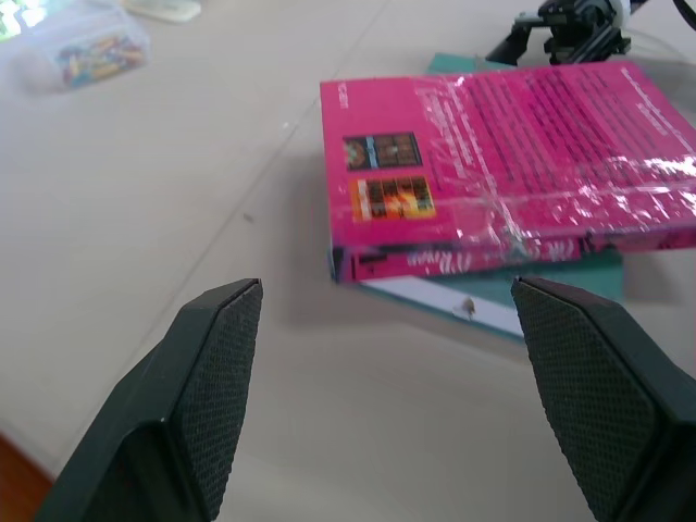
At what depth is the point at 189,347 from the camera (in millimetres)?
68

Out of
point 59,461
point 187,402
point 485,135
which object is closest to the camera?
point 187,402

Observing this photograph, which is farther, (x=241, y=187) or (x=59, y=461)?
(x=241, y=187)

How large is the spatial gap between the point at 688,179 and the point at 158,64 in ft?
1.48

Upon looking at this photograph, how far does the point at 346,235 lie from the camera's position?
22.9 cm

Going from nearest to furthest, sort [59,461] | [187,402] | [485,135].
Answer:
[187,402] < [59,461] < [485,135]

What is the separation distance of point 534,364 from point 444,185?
17.2cm

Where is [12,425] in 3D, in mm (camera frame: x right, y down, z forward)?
(-175, 86, 221)

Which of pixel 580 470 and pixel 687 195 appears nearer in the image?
pixel 580 470

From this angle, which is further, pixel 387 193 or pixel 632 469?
pixel 387 193

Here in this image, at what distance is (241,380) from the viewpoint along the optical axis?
84 millimetres

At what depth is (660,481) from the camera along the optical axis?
0.06 m

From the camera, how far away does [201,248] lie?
0.939 feet

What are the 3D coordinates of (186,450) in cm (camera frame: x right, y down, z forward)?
(-2.3, 2.7, 6.0)

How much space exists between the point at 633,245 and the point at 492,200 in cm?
7.9

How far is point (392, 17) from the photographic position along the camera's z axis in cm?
48.4

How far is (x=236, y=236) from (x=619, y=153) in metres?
0.25

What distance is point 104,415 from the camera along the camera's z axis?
0.06 m

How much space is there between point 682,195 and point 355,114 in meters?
0.20

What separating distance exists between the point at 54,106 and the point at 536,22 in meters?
0.44

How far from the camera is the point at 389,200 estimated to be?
24.3 centimetres

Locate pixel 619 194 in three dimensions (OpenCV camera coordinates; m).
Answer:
(0.153, -0.039, 0.239)

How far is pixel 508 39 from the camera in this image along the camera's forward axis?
40.9 cm
